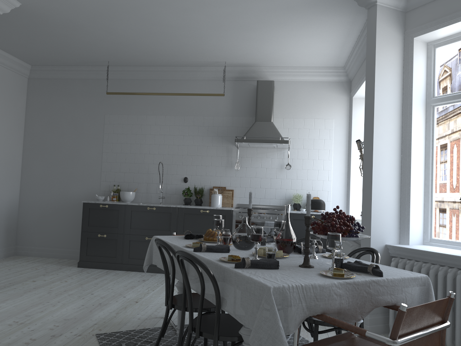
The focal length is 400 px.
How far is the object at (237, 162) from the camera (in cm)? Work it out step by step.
Endpoints: (238, 148), (236, 170)
Real size ≈ 36.3 cm
Apparent size = √((238 − 236)² + (170 − 148)²) = 22 px
Depth = focal length × real size ÷ apparent size = 400 × 36.3 ÷ 22 = 660.0 cm
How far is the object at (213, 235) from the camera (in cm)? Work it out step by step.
Endpoints: (203, 236), (221, 239)
Real size ≈ 15.5 cm
Apparent size = √((221 − 203)² + (239 − 236)²) = 18 px
Depth = focal length × real size ÷ apparent size = 400 × 15.5 ÷ 18 = 344.4 cm
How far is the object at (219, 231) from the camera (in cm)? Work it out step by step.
Endpoints: (218, 215), (218, 244)
Real size ≈ 21.9 cm
Apparent size = 244 − 215 = 29 px
Depth = focal length × real size ÷ apparent size = 400 × 21.9 ÷ 29 = 302.1 cm
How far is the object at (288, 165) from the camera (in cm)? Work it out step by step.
Endpoints: (289, 150), (285, 169)
Real size ≈ 30.8 cm
Apparent size = √((289 − 285)² + (169 − 150)²) = 19 px
Depth = focal length × real size ÷ apparent size = 400 × 30.8 ÷ 19 = 648.4 cm
